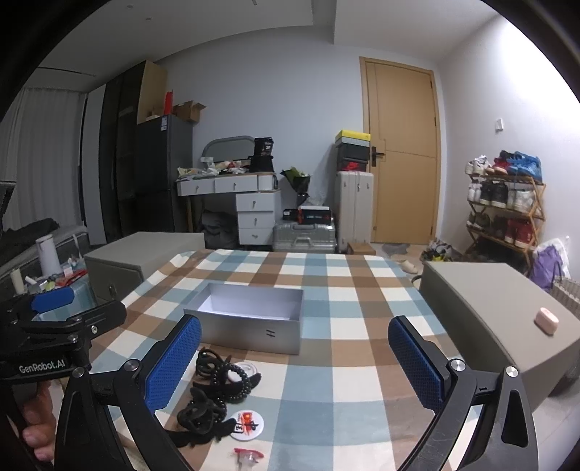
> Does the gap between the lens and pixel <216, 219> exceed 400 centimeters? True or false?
false
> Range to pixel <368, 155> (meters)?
Pixel <368, 155> sits about 1.726 meters away.
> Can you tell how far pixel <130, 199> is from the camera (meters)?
It's about 1.962 meters away.
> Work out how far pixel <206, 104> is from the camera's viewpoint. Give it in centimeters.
Its depth is about 199.0 centimeters.
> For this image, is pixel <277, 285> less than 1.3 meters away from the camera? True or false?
true
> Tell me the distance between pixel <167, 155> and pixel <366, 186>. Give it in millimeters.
roughly 1840 millimeters
